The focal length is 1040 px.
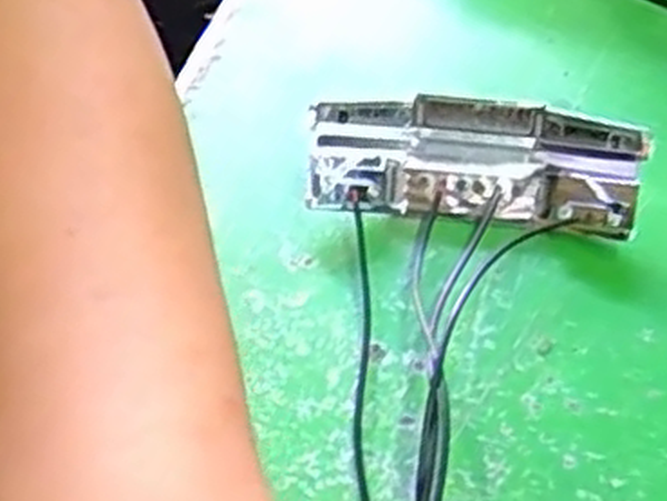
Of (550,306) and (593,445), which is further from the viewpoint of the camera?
(550,306)

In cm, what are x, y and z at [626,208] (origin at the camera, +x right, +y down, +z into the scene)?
(8.3, -1.2, 29.3)

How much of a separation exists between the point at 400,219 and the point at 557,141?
0.05 m

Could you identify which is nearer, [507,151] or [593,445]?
[593,445]

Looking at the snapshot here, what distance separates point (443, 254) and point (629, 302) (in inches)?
2.16

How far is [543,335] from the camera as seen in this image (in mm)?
281

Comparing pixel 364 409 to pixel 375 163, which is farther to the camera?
pixel 375 163

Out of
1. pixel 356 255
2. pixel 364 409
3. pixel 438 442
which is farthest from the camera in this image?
pixel 356 255

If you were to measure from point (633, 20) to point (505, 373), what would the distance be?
181 millimetres

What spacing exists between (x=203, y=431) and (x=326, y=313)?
11.7 cm

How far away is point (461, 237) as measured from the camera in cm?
30.9

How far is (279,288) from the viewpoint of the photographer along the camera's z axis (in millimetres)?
304

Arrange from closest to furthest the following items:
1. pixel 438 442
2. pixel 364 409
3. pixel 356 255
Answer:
pixel 438 442, pixel 364 409, pixel 356 255

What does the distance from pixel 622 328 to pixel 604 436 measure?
3.6 centimetres

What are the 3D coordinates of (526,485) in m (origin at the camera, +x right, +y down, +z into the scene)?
(0.047, 0.057, 0.251)

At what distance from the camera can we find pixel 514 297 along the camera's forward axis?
29.4 centimetres

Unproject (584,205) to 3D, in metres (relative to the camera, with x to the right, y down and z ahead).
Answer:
(0.072, -0.013, 0.297)

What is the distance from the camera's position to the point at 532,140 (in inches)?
12.47

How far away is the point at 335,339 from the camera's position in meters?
0.29

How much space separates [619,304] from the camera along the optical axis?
29.0 cm

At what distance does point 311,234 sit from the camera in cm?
31.3

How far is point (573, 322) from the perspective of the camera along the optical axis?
0.940ft

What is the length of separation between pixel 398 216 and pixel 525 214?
0.04m
